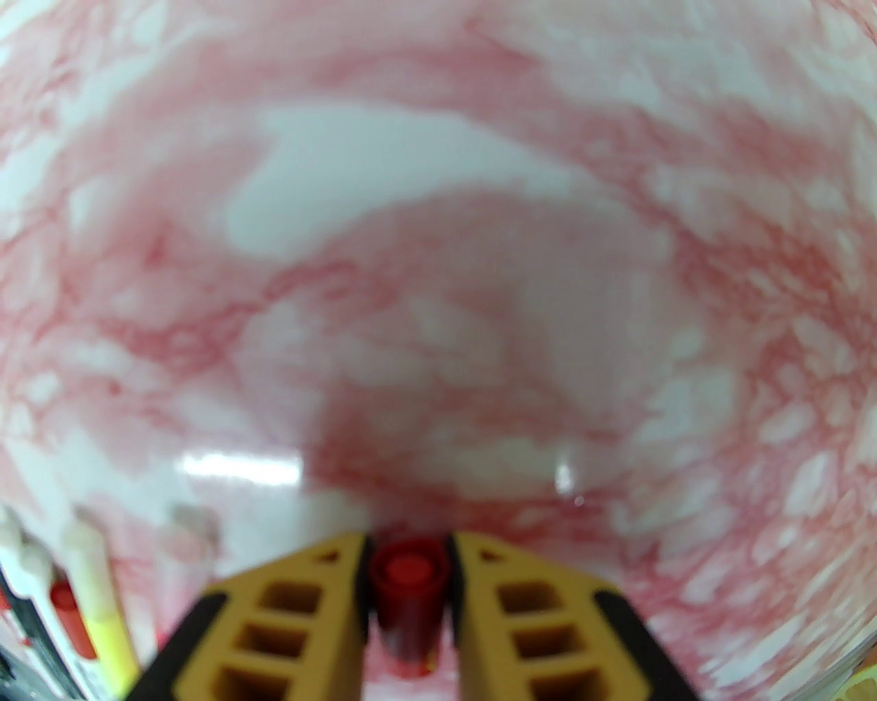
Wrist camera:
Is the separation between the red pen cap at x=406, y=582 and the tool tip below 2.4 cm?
Yes.
